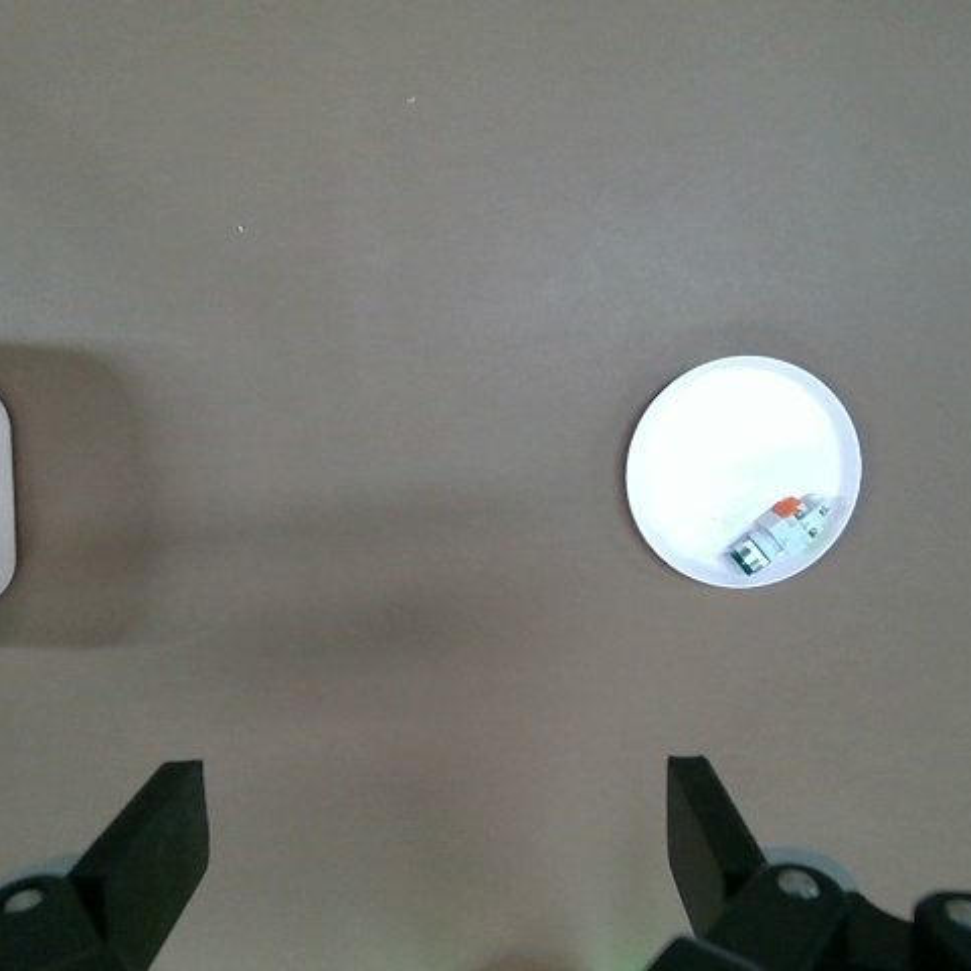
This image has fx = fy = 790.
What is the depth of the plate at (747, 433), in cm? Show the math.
Actual size: about 18.6 cm
Opposite edges: (626, 472), (860, 472)
Size in the image = 860 - 626 = 234 px
Depth = focal length * actual size / size in the image = 790 * 18.6 / 234 = 62.8 cm
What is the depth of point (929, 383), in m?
0.619
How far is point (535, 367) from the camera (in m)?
0.628
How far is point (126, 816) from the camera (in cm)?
12.8
